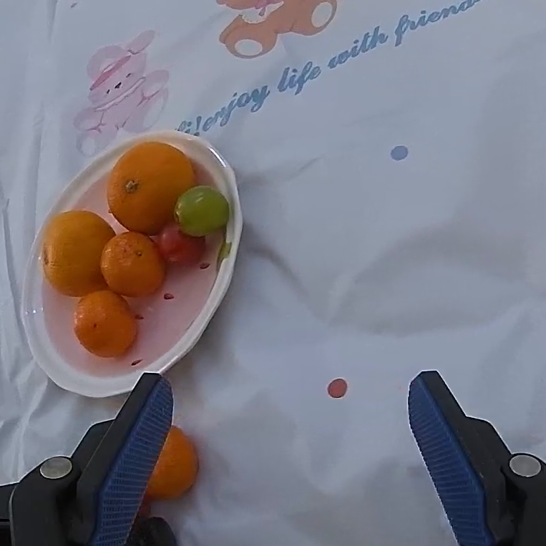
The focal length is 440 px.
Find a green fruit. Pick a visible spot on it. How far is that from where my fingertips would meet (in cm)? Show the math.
Where the fingertips would meet: pixel (294, 388), depth ≈ 12.9 cm
Green fruit: pixel (202, 209), depth ≈ 25.4 cm
Forward = object depth - fingertip depth = 25.4 - 12.9 = 12.5 cm
Right of the fingertips ≈ -5.3 cm
Down from the fingertips ≈ -7.0 cm
Distance = √(forward² + right² + down²) = √(12.5² + (-5.3)² + (-7.0)²) = 15.3 cm
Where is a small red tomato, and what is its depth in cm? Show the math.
Location: (178, 247)
Edges: (158, 236), (200, 257)
Apparent span = √((200 - 158)² + (257 - 236)²) = 47 px
Physical span ≈ 3.1 cm
Depth = focal length · physical span / apparent span = 440 · 3.1 / 47 = 29.0 cm
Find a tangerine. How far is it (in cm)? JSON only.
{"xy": [150, 177], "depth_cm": 26.6}
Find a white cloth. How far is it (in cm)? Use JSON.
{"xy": [436, 192], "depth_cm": 22.6}
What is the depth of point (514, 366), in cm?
17.9
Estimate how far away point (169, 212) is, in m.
0.275
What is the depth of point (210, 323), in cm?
25.6
